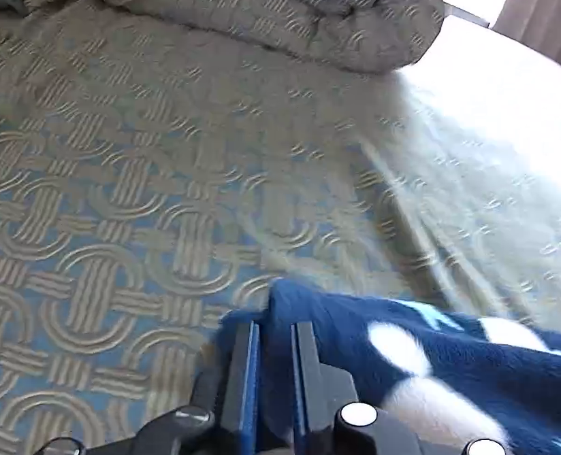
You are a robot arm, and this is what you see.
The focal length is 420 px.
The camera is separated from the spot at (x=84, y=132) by 14 inches.
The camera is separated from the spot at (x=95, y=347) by 9 inches.
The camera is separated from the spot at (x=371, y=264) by 13 inches.
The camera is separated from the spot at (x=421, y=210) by 15 inches.
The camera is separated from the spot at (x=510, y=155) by 21 inches.
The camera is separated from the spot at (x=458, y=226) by 15 inches.
